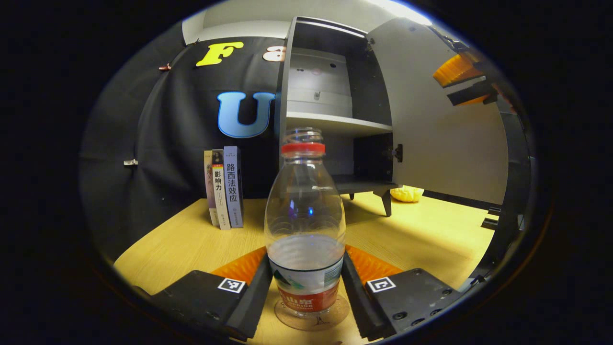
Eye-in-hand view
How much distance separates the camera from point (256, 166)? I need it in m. 0.74 m.
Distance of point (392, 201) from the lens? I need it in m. 0.64 m.
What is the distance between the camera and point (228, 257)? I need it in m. 0.26 m.
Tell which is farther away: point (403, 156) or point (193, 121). Point (193, 121).
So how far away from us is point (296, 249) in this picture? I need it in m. 0.09 m.
